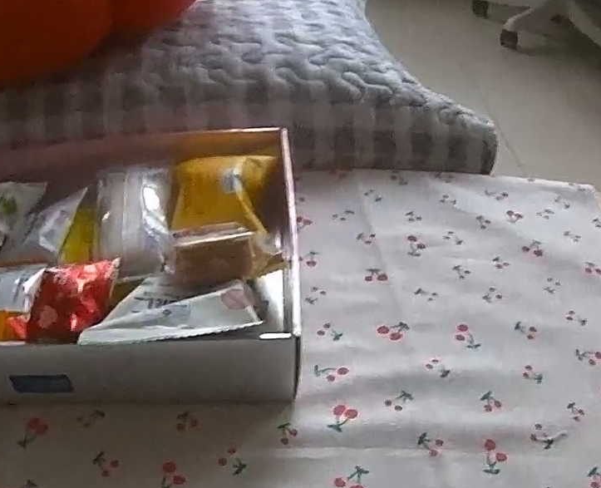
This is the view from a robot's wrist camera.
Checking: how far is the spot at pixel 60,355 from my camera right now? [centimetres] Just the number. 26.7
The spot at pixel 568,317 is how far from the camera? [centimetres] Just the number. 35.2
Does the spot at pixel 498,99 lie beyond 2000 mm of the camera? No
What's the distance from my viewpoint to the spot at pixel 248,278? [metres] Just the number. 0.302
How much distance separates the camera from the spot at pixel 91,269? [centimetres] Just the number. 29.2
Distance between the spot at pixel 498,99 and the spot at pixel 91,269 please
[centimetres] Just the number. 129.3
